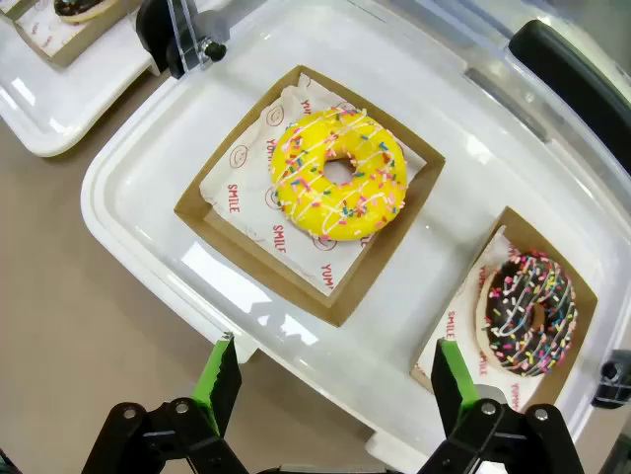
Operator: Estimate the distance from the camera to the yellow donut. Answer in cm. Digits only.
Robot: 24.8
